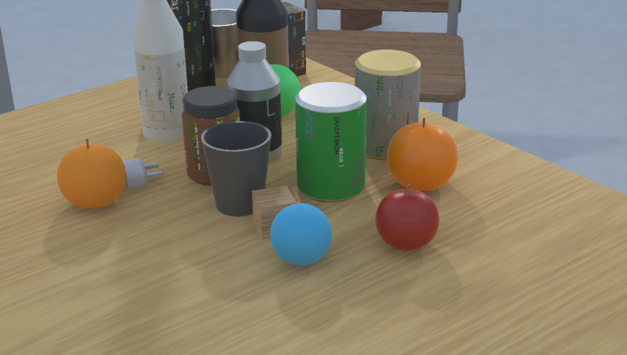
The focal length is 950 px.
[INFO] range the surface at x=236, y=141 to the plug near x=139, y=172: 0.115 m.
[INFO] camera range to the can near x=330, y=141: 0.973 m.
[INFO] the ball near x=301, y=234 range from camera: 0.869 m.
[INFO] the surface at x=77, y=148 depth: 0.988 m.
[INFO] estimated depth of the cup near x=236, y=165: 0.949 m.
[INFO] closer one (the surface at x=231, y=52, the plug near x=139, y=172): The plug near x=139, y=172.
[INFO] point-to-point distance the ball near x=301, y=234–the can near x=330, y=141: 0.139 m.
